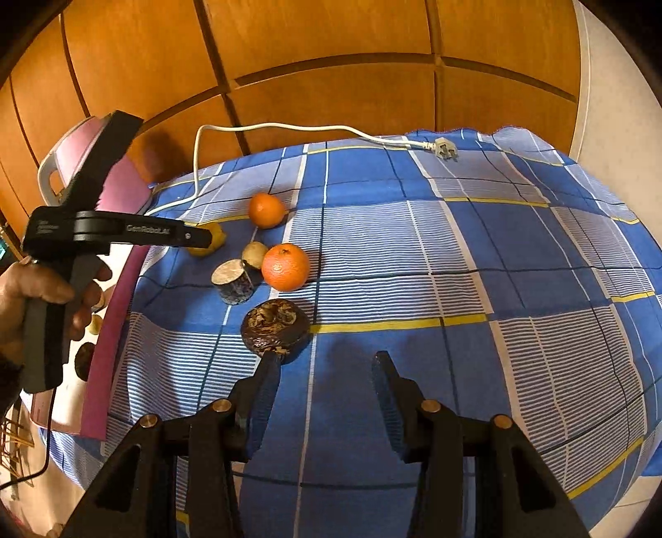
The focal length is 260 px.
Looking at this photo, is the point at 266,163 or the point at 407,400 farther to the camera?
the point at 266,163

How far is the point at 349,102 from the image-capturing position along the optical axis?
0.361 m

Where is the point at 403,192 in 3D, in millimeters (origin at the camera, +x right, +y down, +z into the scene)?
(90, -113, 273)

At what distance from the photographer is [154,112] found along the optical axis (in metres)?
0.340

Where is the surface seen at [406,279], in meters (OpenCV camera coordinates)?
(0.065, -0.008, 0.198)

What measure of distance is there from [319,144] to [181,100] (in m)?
0.301

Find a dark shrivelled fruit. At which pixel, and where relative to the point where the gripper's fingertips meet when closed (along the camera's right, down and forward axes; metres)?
(274, 326), offset (-0.034, -0.012, 0.032)

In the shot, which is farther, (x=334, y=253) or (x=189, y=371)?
(x=334, y=253)

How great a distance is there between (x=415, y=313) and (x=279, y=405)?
0.373 feet

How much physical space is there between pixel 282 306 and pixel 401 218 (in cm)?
15.5

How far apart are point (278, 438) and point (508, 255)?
242 millimetres

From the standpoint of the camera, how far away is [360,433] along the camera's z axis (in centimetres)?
13.0

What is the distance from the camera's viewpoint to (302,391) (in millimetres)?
154

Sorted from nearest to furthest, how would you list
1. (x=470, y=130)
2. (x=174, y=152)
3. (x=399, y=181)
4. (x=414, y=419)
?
(x=414, y=419) → (x=399, y=181) → (x=470, y=130) → (x=174, y=152)

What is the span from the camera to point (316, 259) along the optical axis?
0.750ft

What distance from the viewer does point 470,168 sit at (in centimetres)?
29.3

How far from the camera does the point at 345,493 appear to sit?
0.342 feet

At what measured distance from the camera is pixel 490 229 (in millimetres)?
217
